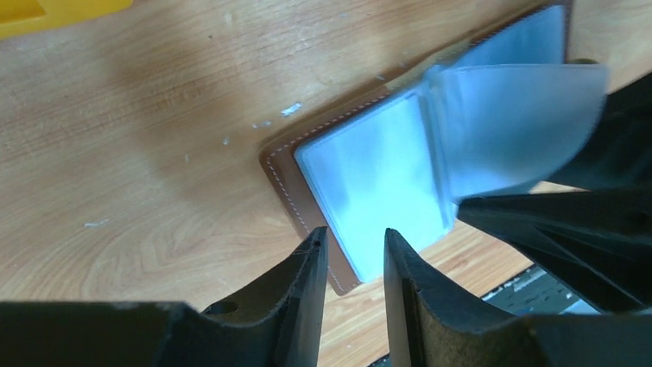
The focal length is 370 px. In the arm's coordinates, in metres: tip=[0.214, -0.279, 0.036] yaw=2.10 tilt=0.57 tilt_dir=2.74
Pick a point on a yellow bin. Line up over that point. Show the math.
Yellow bin: at (32, 5)
Where the gripper would land: (331, 204)
Gap right in the picture ≈ -0.072 m
Gap up in the picture ≈ 0.086 m
Picture right, in the arm's axes = (cos(yaw), sin(yaw)) = (cos(2.10), sin(2.10)) = (-0.505, 0.863)
Picture up, in the arm's axes = (-sin(yaw), cos(yaw)) = (-0.863, -0.505)
Move = gap right * picture right + gap up * picture up = -0.072 * (-0.505, 0.863) + 0.086 * (-0.863, -0.505) = (-0.038, -0.106) m
New position = tip + move = (0.214, -0.279) + (-0.038, -0.106) = (0.176, -0.385) m
Distance to move = sqrt((-0.038)^2 + (-0.106)^2) = 0.113 m
Lined up already (within 0.02 m)? 0.113 >= 0.02, so no
